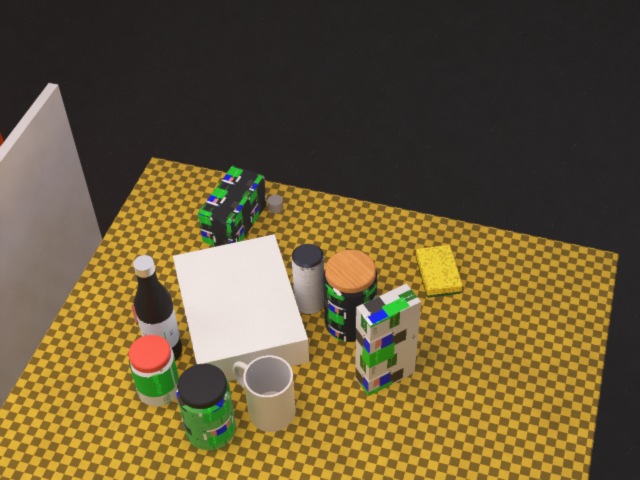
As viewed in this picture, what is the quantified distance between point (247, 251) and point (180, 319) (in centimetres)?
16.5

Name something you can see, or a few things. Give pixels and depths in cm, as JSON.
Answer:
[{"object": "bottle", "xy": [155, 305], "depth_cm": 150.3}, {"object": "box", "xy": [232, 207], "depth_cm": 173.8}]

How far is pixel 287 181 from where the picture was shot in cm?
297.0

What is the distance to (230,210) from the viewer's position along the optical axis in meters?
1.734

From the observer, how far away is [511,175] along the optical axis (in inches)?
116.86

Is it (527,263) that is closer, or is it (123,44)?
(527,263)

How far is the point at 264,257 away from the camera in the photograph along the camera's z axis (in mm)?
1677

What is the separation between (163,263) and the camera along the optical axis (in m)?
1.761

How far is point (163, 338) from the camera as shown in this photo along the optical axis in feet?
4.971

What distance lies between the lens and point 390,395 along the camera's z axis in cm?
156.6

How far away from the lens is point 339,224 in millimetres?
1816

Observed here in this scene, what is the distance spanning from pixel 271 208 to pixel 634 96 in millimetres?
1827

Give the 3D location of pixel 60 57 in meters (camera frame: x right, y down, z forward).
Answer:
(-0.913, -0.642, 3.398)

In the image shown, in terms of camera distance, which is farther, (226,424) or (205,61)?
(205,61)

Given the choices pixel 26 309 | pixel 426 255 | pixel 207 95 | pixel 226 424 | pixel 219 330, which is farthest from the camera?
pixel 207 95

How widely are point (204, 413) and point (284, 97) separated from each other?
1955 mm

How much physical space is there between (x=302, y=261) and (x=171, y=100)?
1.788 m

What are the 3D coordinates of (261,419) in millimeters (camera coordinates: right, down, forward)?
(-91, 279, 1502)
